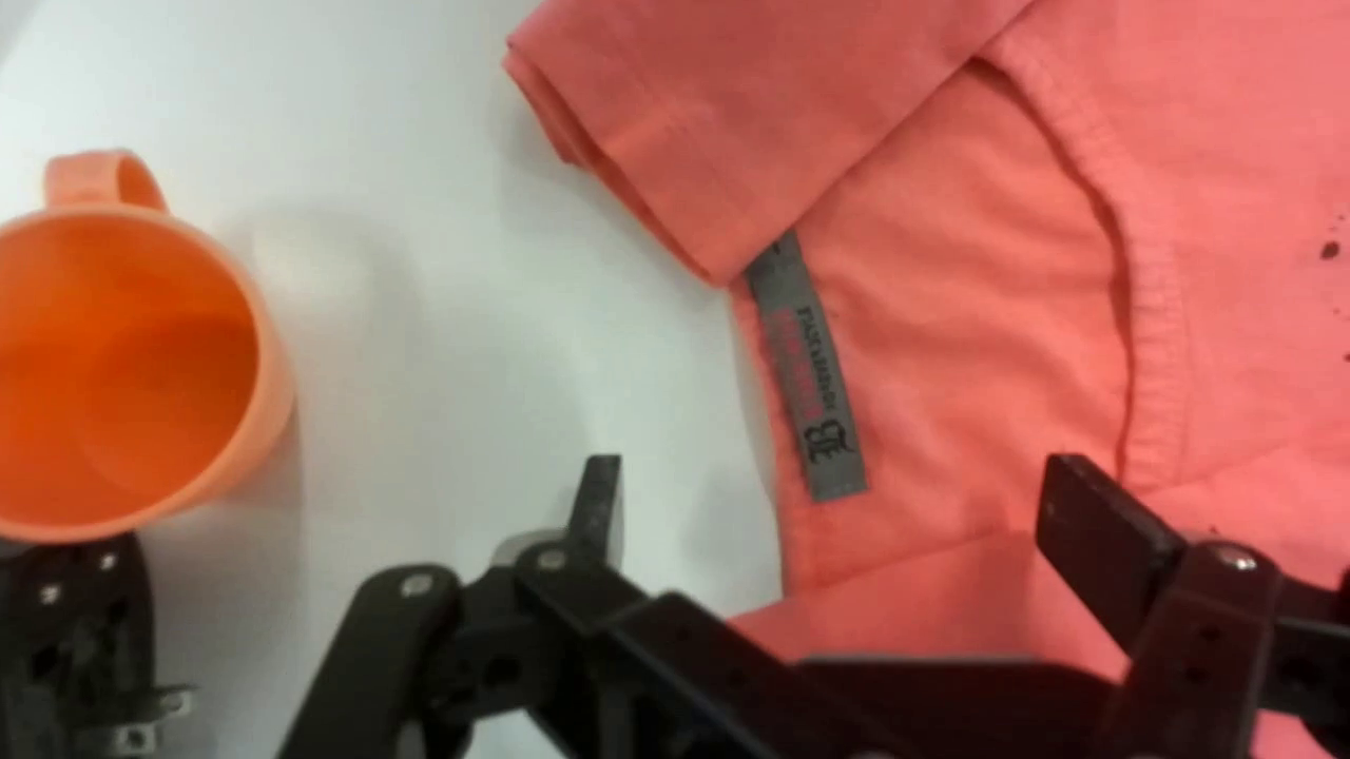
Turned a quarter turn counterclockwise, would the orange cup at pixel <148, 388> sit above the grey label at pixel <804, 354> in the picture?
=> no
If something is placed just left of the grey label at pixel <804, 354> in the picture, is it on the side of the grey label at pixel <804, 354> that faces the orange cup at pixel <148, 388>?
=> yes
